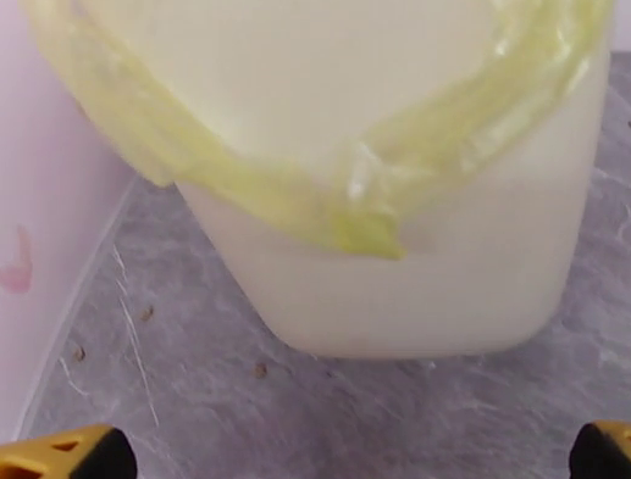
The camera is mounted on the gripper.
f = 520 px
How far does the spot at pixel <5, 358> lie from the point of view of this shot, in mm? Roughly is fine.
358 millimetres
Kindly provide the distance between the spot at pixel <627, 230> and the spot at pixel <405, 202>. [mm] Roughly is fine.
244 millimetres
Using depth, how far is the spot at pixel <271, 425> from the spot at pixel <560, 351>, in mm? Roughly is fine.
165 millimetres
